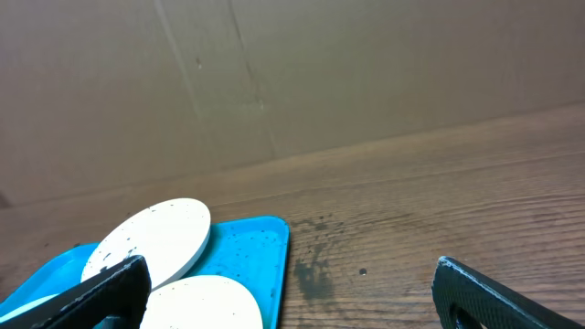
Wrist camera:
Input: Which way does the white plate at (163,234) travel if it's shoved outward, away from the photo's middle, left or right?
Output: Left
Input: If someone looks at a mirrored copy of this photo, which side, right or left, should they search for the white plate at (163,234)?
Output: Right
